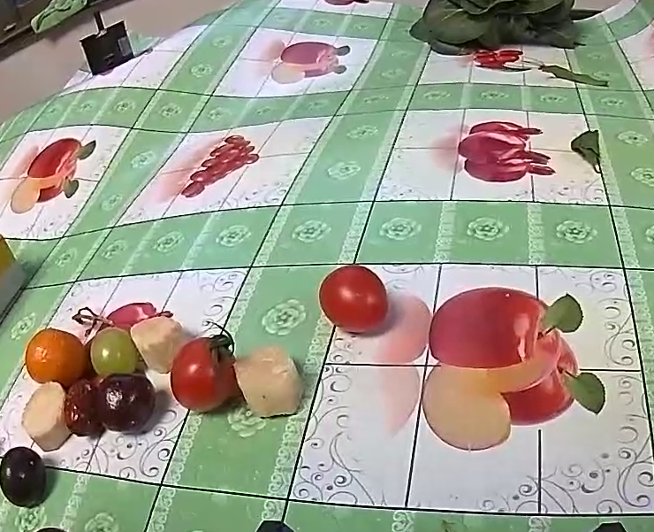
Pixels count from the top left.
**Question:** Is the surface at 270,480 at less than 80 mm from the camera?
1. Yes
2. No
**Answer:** 2

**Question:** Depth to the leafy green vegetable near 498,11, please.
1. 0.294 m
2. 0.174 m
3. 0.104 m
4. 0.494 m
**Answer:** 4

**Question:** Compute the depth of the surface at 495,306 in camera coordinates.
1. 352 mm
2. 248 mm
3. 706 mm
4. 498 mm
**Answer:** 2

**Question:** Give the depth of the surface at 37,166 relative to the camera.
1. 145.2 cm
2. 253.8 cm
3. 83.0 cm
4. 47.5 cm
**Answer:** 4

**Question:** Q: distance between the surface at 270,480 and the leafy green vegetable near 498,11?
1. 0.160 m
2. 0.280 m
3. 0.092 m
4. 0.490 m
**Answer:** 4

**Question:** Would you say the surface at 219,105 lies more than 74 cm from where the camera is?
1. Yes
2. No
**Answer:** 2

